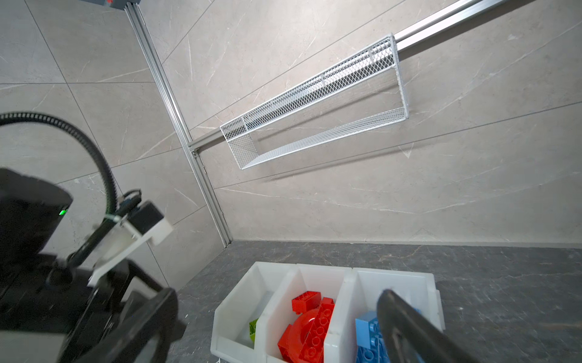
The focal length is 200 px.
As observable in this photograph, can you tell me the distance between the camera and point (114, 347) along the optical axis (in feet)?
0.203

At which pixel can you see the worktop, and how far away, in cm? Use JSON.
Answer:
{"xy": [504, 282], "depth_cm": 33.6}

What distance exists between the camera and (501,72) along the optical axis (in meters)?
0.351

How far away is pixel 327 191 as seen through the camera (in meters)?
0.603

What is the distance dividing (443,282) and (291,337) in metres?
0.293

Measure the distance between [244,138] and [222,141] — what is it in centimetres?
17.3

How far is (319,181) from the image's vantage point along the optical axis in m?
0.609

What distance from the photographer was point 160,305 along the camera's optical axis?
0.081m

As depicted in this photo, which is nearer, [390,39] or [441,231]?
[390,39]

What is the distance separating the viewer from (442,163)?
1.427ft

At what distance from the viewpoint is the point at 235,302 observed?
43.4 cm

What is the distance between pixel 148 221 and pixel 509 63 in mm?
598

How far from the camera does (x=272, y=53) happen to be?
1.816 ft

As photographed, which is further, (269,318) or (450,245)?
(450,245)

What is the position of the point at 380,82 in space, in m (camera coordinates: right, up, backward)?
(0.224, 0.205, -0.446)

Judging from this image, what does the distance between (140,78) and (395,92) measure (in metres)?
0.865

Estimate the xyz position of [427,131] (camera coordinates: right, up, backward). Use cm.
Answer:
(31.7, 10.0, -43.0)

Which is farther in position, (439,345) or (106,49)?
(106,49)
